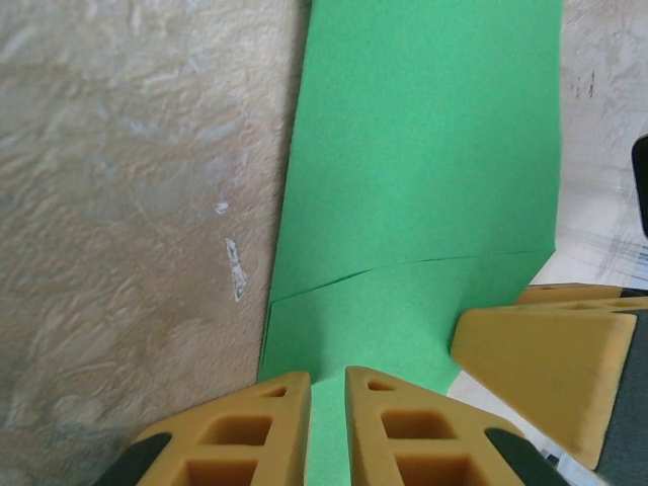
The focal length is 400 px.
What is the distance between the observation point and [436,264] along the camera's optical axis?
0.117 m

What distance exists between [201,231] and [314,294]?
32mm

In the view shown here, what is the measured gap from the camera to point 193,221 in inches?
2.43

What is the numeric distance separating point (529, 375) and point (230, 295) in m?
0.078

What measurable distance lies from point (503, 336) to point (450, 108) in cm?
6.2

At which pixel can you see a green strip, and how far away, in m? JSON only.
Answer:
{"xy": [425, 152], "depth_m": 0.098}

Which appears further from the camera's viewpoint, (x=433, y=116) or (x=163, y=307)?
(x=433, y=116)

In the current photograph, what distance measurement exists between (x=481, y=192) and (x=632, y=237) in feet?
1.210

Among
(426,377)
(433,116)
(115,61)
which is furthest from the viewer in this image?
(426,377)

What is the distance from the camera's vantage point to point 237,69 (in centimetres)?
5.9

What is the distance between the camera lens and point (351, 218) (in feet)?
0.284

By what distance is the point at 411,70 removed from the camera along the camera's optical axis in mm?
85

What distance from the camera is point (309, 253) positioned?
0.081 meters

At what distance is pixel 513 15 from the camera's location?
106 millimetres

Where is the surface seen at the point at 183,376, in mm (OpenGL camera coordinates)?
(-24, -24, -69)

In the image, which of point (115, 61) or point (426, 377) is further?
point (426, 377)

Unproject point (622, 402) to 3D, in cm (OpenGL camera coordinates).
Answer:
(6.7, -3.6, -8.7)

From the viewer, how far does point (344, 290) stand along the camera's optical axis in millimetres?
92
